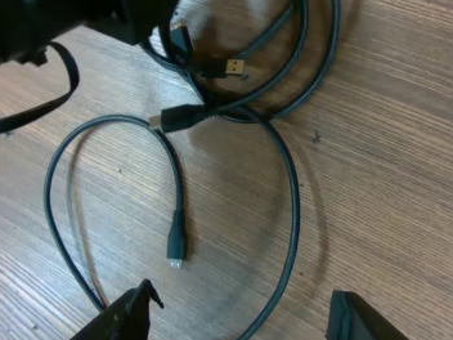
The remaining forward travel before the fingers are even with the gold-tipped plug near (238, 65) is 24.5 cm.
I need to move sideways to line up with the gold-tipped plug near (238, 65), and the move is 0.6 cm to the left.
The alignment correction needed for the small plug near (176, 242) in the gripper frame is 5.5 cm to the left and 12.9 cm down.
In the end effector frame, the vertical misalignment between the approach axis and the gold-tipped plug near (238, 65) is 0.3 cm up.
